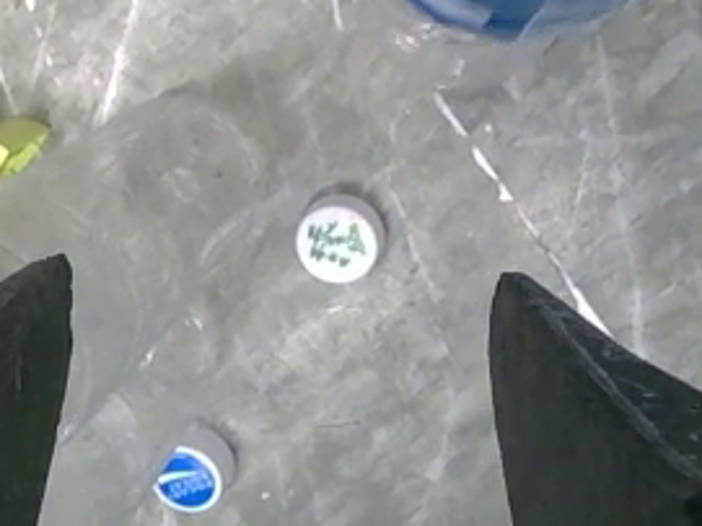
Depth of the small caps @ x=335, y=242 from the viewer? 0.356 m
What's the z-distance of the point at x=695, y=491 from the camera? 0.074 m
How far is the point at x=63, y=177 from me, looking through this camera? 0.264 m
How far does the point at x=514, y=330 lie from the point of view of this shot? 0.133 m
What's the depth of the point at x=477, y=125 in this frame? 0.342 m
What is the Euclidean distance between the small caps @ x=335, y=242 and the point at x=125, y=467? 0.140 m
Camera-to-point at x=275, y=102 range? 0.351 m
How far away does the point at x=125, y=467 sit from the point where this was shot? 0.419 m
